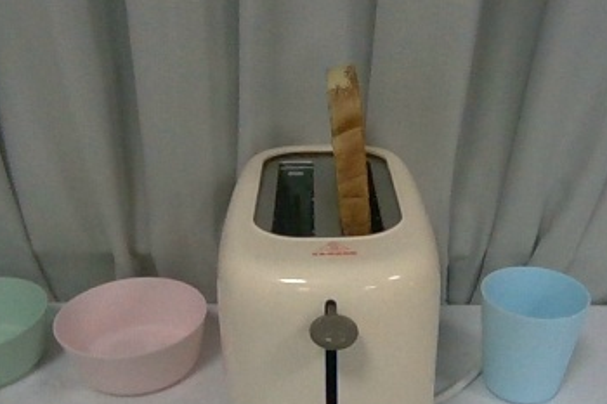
- Would the NumPy slice img[:, :img.shape[1] // 2] include the pink bowl located at <130, 332>?
- yes
- Panning which way, left or right, would be a mistake if you want the pink bowl located at <130, 332> centred in the shot?
- right
